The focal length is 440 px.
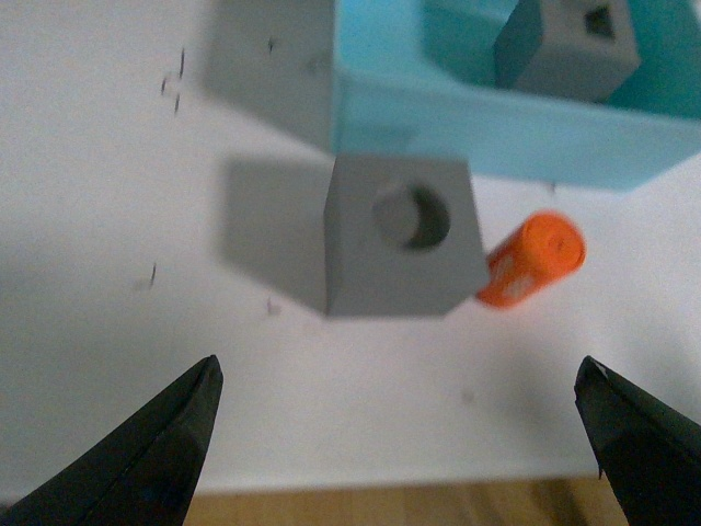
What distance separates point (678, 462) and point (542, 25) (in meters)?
0.381

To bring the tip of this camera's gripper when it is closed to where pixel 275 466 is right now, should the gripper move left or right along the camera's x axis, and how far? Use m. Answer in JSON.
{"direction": "left", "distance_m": 0.057}

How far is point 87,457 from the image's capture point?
0.068m

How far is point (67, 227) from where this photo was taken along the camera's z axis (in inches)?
12.41

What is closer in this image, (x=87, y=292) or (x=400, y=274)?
(x=400, y=274)

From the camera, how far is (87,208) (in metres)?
0.323

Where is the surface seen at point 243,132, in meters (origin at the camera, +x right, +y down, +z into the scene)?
(-0.090, -0.117, 0.371)

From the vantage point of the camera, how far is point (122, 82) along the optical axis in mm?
370

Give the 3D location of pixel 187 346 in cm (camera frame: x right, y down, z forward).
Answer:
(-11.1, 5.3, 29.7)

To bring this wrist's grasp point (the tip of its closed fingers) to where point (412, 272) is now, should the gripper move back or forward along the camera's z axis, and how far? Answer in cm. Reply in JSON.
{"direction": "forward", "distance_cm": 15.4}

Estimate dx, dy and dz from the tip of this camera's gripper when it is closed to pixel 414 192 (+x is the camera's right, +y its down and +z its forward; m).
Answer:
(0.033, -0.072, 0.183)

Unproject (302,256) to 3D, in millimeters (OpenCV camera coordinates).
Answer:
(-36, -10, 336)

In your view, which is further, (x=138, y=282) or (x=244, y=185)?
(x=244, y=185)

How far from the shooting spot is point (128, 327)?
29.6 centimetres

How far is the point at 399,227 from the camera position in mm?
282

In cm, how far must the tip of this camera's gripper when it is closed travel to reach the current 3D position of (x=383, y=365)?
21.9

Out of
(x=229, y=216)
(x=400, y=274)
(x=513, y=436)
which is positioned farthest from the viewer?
(x=229, y=216)

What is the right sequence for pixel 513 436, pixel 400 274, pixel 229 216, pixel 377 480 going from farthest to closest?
pixel 229 216 > pixel 513 436 > pixel 377 480 > pixel 400 274

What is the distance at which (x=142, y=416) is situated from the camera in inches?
3.04

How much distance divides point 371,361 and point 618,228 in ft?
0.872

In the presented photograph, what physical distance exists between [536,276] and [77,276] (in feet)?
1.024

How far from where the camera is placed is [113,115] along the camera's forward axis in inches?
14.03

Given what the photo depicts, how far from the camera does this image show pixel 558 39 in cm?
35.1

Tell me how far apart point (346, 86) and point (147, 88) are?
0.196 metres

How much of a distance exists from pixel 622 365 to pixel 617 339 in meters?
0.021

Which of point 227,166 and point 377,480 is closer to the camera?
point 377,480

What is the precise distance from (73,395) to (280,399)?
0.428 ft
